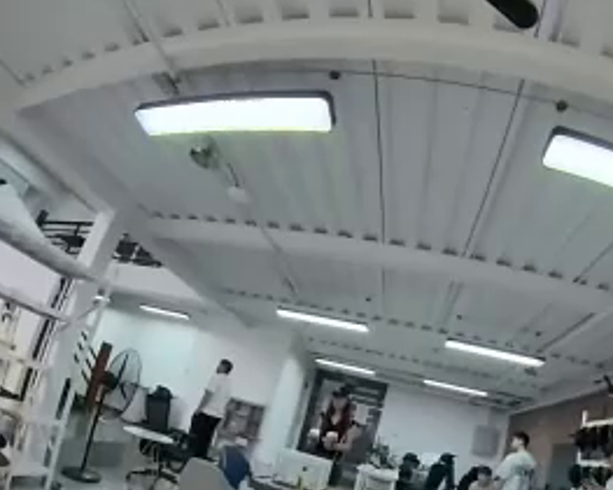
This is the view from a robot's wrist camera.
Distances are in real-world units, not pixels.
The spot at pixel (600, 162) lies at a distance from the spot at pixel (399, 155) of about 122 centimetres.
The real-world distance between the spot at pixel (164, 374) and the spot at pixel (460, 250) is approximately 412 centimetres.
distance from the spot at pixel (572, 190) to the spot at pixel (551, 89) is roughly 76 centimetres
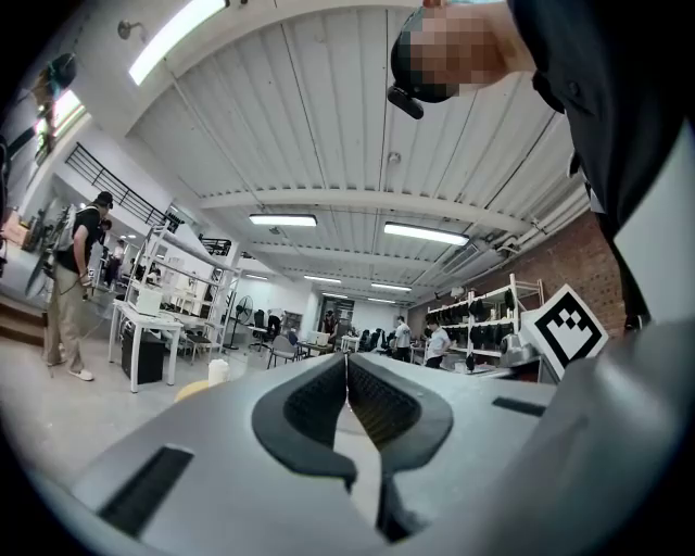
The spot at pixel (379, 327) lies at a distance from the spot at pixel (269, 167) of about 536 centimetres.
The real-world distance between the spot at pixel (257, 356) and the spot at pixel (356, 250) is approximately 359 centimetres.
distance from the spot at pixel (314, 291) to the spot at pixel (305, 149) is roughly 438 centimetres
